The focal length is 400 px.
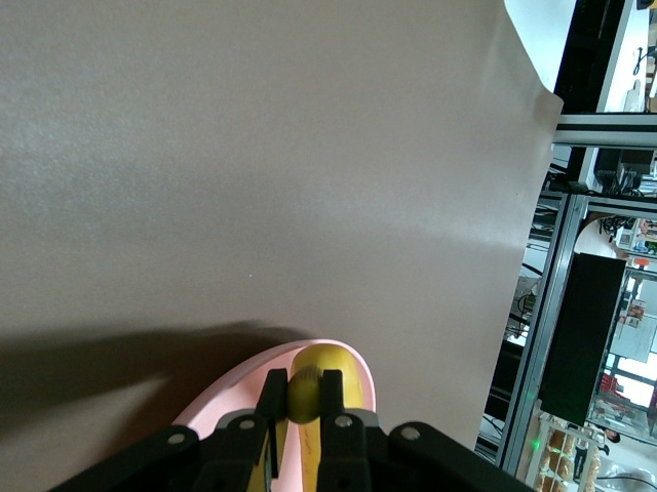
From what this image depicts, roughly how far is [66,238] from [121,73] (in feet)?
0.204

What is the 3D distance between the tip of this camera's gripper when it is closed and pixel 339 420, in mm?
48

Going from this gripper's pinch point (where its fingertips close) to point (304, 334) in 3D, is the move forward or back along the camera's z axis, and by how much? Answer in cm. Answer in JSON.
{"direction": "forward", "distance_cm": 8.8}

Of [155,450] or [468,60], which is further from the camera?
[468,60]

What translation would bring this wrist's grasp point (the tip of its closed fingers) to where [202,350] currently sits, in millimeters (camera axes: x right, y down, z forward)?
(-52, -10, 29)

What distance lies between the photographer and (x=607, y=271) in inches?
45.76

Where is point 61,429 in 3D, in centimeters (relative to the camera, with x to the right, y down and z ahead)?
(-10.3, 7.0, 15.0)

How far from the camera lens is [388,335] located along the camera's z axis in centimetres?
34.1

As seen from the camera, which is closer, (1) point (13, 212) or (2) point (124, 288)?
(1) point (13, 212)

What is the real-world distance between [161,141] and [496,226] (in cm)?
45.0

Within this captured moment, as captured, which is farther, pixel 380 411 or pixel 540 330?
pixel 540 330

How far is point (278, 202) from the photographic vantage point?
21.3 centimetres

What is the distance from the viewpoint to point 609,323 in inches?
45.37

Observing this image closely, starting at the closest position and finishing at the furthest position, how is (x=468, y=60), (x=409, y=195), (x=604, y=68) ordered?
1. (x=409, y=195)
2. (x=468, y=60)
3. (x=604, y=68)

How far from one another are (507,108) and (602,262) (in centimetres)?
95.8

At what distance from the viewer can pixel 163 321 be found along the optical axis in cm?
17.4

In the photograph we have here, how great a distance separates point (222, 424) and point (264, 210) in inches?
4.41

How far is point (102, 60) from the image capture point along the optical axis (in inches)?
5.36

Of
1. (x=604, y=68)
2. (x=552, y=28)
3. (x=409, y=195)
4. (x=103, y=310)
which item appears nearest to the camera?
(x=103, y=310)

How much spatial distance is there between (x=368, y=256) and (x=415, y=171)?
84 mm

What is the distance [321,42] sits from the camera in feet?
0.701

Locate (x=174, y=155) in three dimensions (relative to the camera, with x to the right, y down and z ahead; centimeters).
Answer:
(-6.5, -3.8, 16.3)

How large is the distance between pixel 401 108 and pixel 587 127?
465 mm

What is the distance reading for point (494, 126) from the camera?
0.433m

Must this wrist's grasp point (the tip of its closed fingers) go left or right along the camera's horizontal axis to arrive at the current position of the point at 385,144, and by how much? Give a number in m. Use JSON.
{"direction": "right", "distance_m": 0.049}

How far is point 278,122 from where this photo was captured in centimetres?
20.2

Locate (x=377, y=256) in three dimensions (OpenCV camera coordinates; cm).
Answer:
(3.5, 0.7, 30.0)
